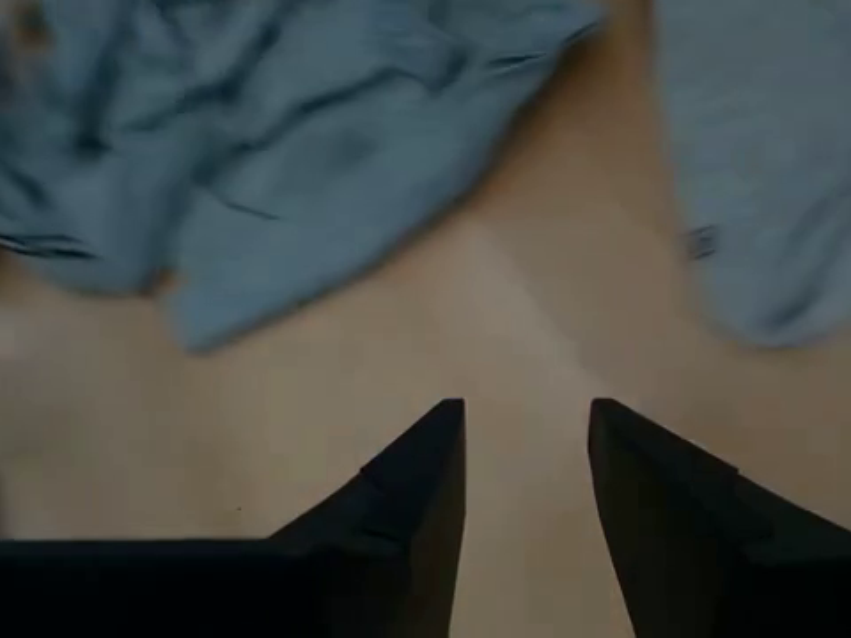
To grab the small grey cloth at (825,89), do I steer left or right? Confirmed: right.
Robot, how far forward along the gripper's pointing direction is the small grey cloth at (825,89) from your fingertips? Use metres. 0.094m in the pointing direction.
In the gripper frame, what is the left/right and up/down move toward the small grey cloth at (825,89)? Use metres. Shift 0.098m to the right and 0.061m up.
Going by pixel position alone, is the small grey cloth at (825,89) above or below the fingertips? In the image, the small grey cloth at (825,89) is above the fingertips.
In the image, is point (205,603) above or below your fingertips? In the image, point (205,603) is below the fingertips.
